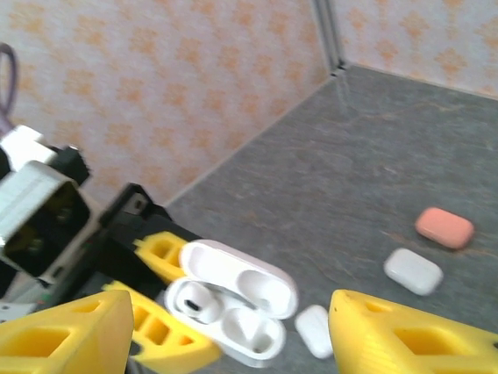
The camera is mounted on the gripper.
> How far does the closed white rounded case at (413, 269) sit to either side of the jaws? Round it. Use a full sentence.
The lateral move that lines the hand up with the closed white rounded case at (413, 269) is 22 centimeters to the right.
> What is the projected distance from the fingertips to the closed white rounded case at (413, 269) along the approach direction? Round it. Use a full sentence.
In the gripper's forward direction, the gap from the tips to the closed white rounded case at (413, 269) measures 26 centimeters.
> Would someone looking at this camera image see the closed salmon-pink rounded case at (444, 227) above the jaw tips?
Yes.
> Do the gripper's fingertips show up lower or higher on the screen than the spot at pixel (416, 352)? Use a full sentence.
The gripper's fingertips are higher in the picture.
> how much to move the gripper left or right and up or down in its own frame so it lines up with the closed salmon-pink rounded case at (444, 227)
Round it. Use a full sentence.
The alignment correction needed for the closed salmon-pink rounded case at (444, 227) in the gripper's own frame is 28 centimeters to the right and 18 centimeters down.
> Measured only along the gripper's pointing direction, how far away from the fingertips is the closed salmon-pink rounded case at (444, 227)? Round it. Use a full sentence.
Only counting the approach direction, the closed salmon-pink rounded case at (444, 227) is forward of the fingertip plane by 29 centimeters.
